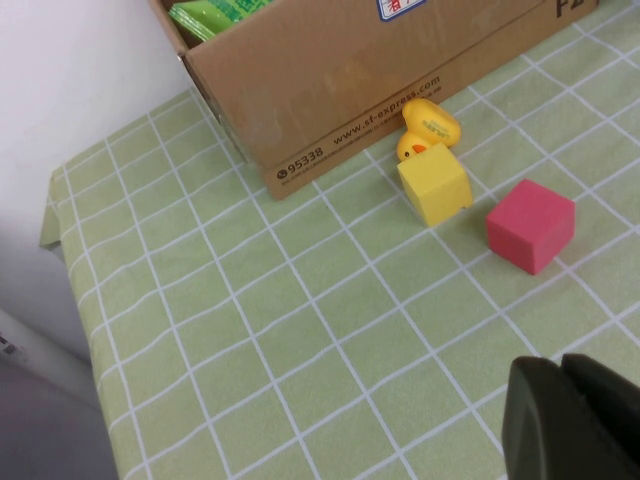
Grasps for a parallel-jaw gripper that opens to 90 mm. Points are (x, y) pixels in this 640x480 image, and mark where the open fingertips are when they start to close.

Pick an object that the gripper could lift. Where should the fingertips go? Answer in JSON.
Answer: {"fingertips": [[399, 212], [473, 177]]}

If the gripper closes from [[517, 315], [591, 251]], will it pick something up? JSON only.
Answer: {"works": false, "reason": "slips"}

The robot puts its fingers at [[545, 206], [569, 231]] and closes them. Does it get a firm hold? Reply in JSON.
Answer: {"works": false, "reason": "too_narrow"}

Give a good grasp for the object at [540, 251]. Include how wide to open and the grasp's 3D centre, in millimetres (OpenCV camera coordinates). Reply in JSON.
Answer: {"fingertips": [[511, 280], [588, 216]], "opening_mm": 67, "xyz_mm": [151, 0, 392]}

